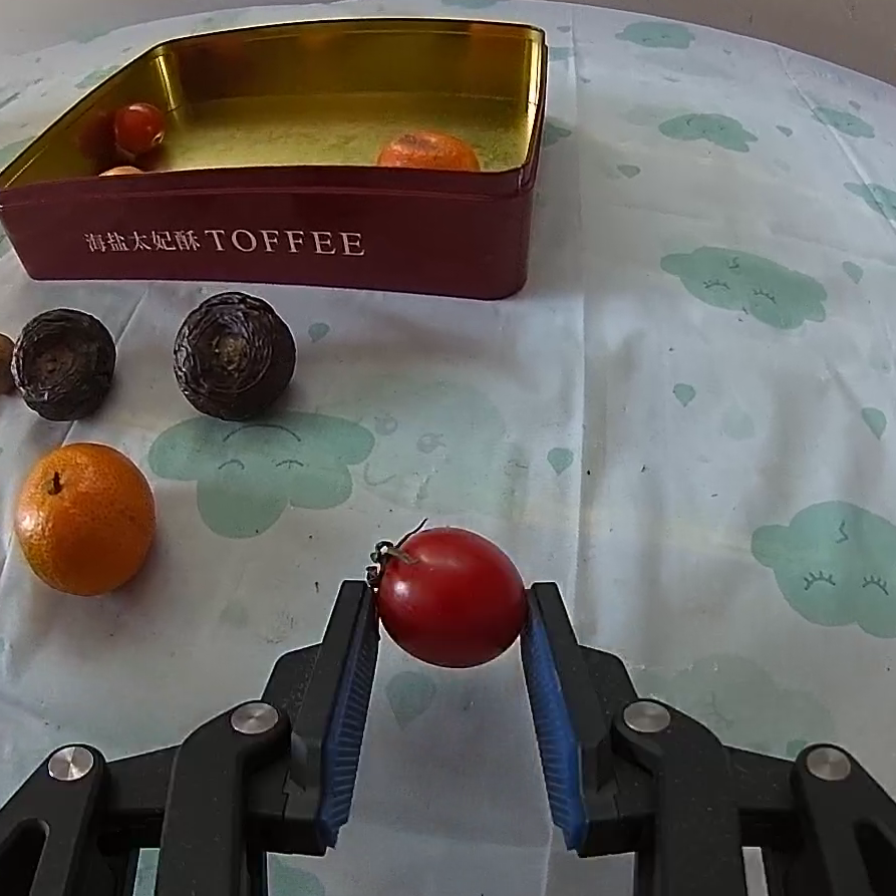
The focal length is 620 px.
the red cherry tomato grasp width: 2.7 cm
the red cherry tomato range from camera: 10.7 cm
